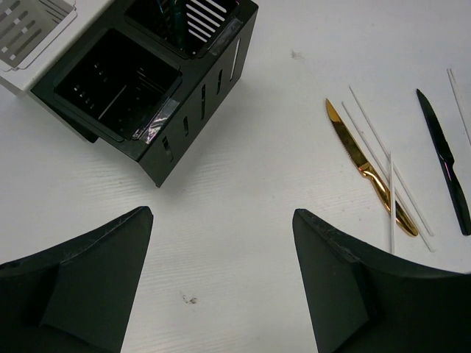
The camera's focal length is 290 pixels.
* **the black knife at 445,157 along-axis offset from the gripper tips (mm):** 198
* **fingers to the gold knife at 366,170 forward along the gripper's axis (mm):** 173
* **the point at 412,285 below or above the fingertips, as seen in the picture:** below
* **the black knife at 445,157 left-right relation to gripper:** right
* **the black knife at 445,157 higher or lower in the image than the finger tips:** higher
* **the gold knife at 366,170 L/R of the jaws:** right
